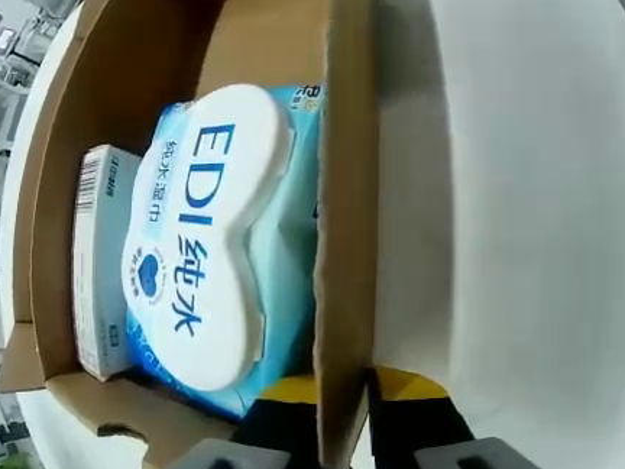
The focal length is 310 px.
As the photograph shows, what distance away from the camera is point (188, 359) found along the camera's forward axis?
95 millimetres

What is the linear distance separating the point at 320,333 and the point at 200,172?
70mm

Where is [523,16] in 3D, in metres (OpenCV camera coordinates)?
(0.119, -0.131, 0.113)

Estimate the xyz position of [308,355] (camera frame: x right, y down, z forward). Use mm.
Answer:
(-2, 42, 101)

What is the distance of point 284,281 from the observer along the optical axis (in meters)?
0.10

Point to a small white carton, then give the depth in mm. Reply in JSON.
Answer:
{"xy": [97, 252], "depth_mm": 121}

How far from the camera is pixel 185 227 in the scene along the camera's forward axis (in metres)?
0.10

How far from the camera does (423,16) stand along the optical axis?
5.35 inches

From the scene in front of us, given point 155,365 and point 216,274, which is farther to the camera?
point 155,365

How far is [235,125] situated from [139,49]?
13.3cm

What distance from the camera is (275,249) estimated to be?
9.4 cm

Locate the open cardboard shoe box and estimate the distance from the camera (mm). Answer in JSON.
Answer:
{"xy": [177, 57], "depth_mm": 180}

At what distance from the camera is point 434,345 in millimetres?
123

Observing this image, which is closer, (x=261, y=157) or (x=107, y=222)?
(x=261, y=157)

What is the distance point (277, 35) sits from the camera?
6.63 inches

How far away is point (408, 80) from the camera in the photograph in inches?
5.38

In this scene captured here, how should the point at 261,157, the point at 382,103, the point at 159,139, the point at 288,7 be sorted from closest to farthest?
the point at 261,157 → the point at 159,139 → the point at 382,103 → the point at 288,7

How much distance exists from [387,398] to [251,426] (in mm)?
40

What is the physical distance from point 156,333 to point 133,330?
3.2 centimetres
